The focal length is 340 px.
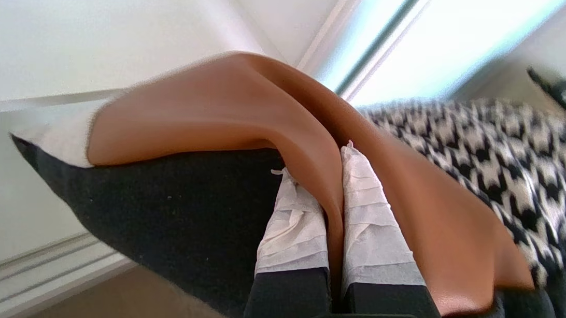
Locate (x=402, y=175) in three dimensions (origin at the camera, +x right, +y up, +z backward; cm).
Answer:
(4.8, -0.7, -13.2)

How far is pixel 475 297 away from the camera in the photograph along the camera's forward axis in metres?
0.12

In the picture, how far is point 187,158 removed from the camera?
143mm

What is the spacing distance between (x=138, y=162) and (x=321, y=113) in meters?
0.08

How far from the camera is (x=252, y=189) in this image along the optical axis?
0.14 metres

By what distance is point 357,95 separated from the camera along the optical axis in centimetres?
81.2

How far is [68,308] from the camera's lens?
70.1 centimetres

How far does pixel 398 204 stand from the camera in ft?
0.42

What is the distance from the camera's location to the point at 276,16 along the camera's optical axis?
657 mm

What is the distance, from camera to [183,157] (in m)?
0.14

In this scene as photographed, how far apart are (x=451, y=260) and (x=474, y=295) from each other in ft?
0.05

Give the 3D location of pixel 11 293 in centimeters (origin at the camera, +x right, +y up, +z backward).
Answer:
(-43.6, -21.7, -54.1)

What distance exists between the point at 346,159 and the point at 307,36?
530mm

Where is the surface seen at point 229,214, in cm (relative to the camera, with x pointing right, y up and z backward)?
(-2.1, -2.2, -13.6)

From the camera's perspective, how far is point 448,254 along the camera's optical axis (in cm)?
12.3
